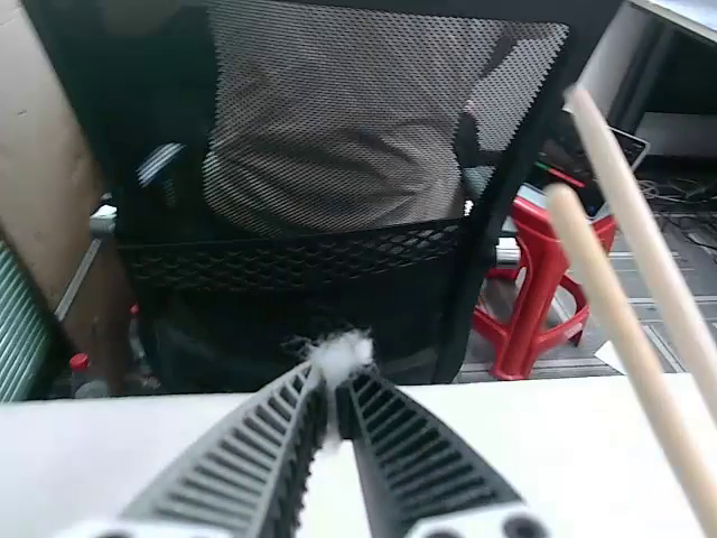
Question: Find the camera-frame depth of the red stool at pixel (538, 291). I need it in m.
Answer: ~1.195 m

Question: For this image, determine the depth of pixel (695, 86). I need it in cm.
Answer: ~202.9 cm

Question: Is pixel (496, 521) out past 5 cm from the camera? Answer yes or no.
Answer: Yes

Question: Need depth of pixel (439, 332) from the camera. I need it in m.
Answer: ~0.678 m

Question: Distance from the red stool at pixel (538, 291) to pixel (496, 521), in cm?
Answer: ~118.9 cm

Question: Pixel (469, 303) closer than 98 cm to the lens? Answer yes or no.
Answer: Yes

